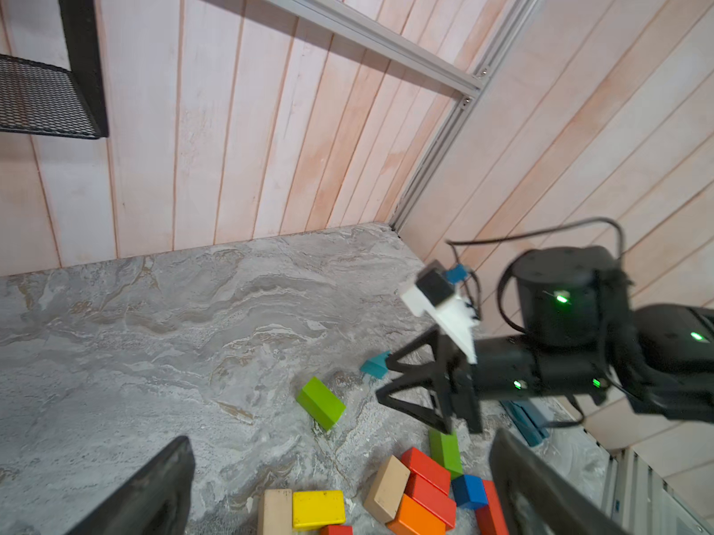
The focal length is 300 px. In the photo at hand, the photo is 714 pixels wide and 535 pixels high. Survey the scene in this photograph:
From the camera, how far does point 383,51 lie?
49.0 cm

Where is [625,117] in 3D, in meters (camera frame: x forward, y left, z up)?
(0.588, -0.495, 0.259)

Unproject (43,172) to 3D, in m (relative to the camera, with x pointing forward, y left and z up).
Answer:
(0.315, 0.348, 0.099)

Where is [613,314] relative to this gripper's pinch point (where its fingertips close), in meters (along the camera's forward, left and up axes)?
(0.138, -0.195, 0.019)

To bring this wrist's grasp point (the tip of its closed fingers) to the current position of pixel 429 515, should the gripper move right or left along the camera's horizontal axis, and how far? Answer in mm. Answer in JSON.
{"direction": "right", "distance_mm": 89}

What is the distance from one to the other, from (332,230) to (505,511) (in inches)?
25.98

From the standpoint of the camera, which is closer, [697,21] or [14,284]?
[14,284]

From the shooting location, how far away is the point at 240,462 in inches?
12.80

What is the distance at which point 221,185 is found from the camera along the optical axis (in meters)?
0.471

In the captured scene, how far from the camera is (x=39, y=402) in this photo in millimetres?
281

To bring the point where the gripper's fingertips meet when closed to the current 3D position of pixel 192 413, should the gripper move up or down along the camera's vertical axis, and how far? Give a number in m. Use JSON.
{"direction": "down", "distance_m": 0.107}

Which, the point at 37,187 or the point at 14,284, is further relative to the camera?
the point at 14,284

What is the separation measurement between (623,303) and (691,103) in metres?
0.550

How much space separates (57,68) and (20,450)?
0.330m

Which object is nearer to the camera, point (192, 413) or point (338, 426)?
point (192, 413)

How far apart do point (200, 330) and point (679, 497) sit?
94.6cm

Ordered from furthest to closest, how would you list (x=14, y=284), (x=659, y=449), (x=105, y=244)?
(x=659, y=449) → (x=105, y=244) → (x=14, y=284)

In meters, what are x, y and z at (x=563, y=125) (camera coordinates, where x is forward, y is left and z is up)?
(0.646, -0.422, 0.273)

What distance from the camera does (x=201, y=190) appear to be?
1.487ft

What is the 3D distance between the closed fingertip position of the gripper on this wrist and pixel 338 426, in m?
0.344

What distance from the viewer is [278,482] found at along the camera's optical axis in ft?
1.079

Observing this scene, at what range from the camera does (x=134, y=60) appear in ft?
1.026

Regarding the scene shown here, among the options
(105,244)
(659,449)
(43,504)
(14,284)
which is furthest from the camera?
(659,449)

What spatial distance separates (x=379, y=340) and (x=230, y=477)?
0.305 meters

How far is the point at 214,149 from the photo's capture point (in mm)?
429

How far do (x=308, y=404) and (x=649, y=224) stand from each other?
685 mm

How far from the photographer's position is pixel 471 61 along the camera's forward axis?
0.685 m
